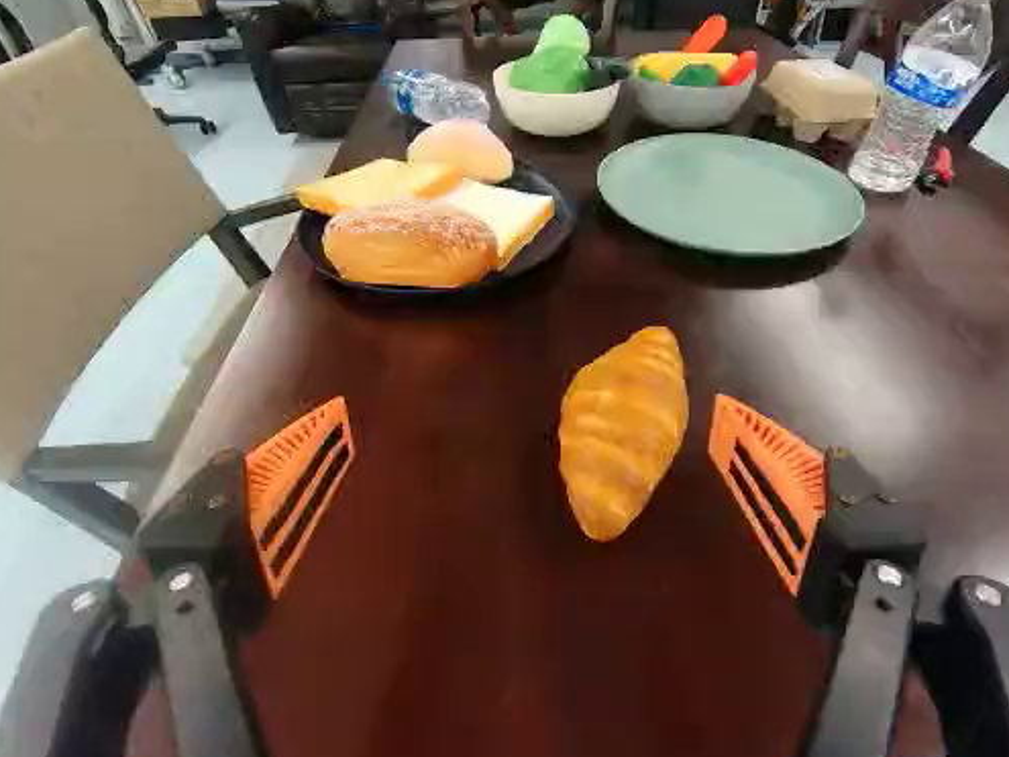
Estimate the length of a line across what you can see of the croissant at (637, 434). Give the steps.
True size ≈ 6.5 cm
Endpoints: (557, 434), (683, 434)
Size in pixels = 683 - 557 = 126 px
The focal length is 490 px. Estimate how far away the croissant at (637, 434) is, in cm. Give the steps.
Depth = focal length × true size / size in pixels = 490 × 6.5 / 126 = 25.3 cm
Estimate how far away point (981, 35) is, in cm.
41.3
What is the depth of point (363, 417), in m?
0.296
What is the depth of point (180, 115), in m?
2.531
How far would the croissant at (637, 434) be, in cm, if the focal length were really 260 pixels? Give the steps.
Depth = focal length × true size / size in pixels = 260 × 6.5 / 126 = 13.4 cm
